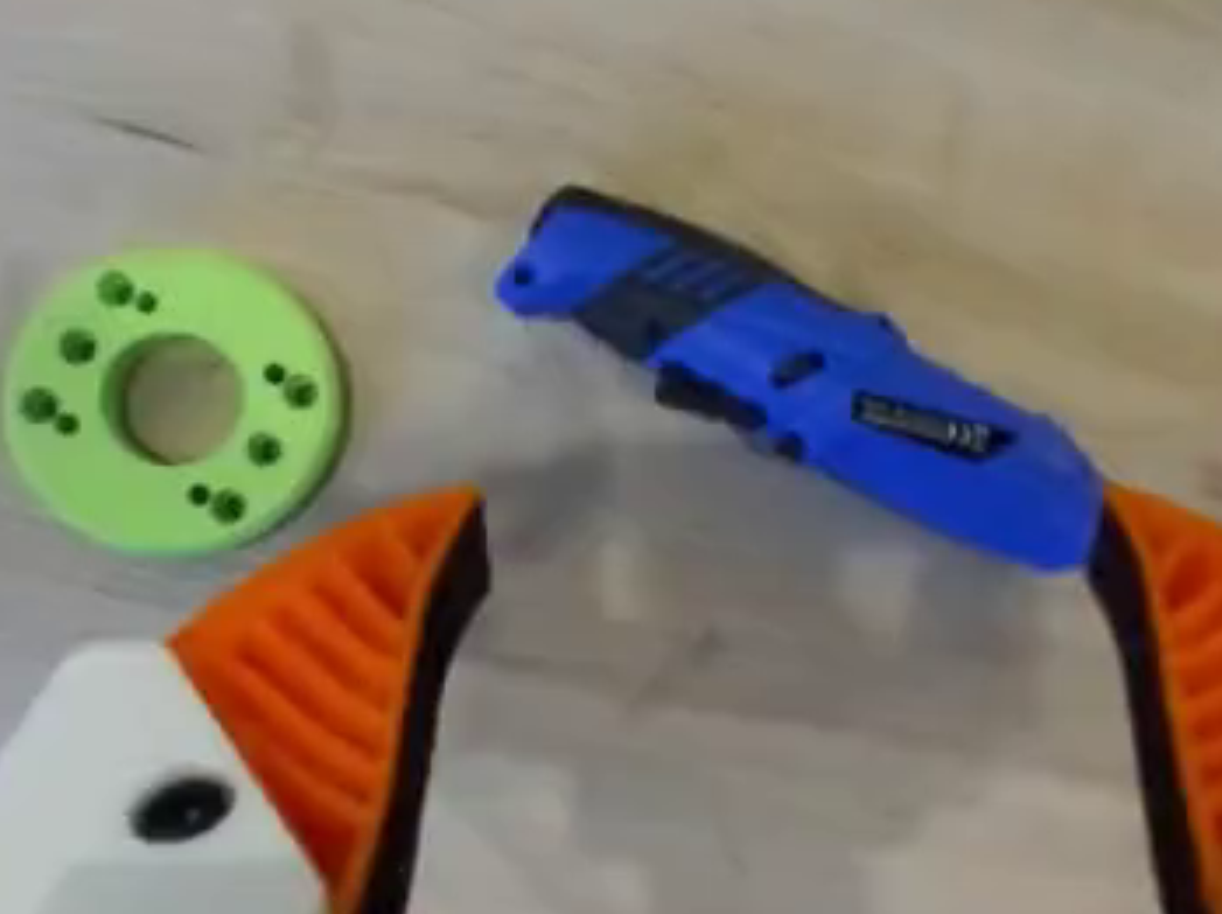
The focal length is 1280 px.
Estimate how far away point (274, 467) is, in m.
0.367
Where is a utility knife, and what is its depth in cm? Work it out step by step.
Location: (793, 421)
Edges: (778, 453), (849, 308)
Span in pixels = sqrt((849 - 778)^2 + (453 - 308)^2) = 161 px
Actual span: about 4.8 cm
Depth = focal length * actual span / span in pixels = 1280 * 4.8 / 161 = 38.2 cm
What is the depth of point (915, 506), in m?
0.382
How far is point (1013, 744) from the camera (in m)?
0.423
